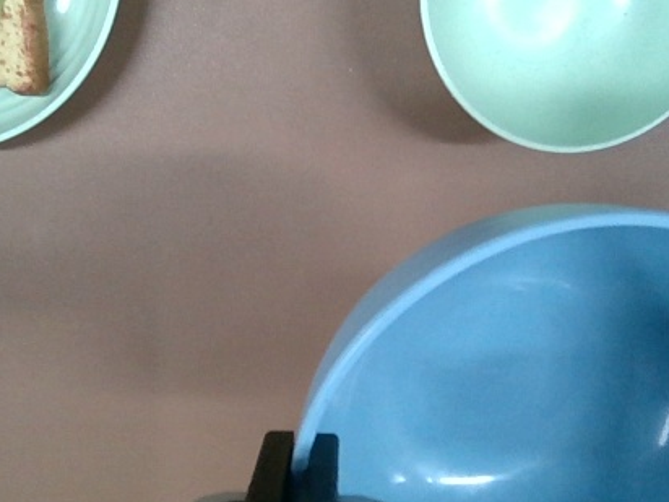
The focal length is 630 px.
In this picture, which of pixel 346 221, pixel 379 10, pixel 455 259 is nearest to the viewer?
pixel 455 259

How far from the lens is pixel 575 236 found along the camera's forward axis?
15.9 cm

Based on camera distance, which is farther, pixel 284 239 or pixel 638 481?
pixel 284 239

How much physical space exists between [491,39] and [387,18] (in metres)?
0.052

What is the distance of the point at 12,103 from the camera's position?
0.314 meters

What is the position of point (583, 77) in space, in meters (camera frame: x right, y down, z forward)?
(0.122, -0.085, 0.307)

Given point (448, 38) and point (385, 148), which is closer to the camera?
point (448, 38)

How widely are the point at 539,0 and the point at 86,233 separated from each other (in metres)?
0.263

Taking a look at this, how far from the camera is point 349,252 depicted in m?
0.347

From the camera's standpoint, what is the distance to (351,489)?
175 millimetres

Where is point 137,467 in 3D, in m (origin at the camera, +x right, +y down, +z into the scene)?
(-0.120, 0.132, 0.383)

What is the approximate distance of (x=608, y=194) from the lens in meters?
0.340

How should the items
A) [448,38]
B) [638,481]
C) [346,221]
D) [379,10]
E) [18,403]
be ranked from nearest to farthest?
1. [638,481]
2. [448,38]
3. [379,10]
4. [346,221]
5. [18,403]

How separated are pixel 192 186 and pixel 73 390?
0.143m

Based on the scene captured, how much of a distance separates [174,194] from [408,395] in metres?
0.201

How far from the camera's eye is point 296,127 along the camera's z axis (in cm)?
32.9

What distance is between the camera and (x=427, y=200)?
34.0 cm

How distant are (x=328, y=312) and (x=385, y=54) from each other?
0.142m

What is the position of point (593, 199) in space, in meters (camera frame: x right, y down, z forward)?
(0.141, -0.028, 0.341)

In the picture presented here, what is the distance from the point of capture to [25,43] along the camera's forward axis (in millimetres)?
291

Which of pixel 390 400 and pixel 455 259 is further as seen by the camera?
pixel 390 400

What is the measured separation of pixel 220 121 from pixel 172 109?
0.081 feet

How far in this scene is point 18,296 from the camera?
35.2 cm
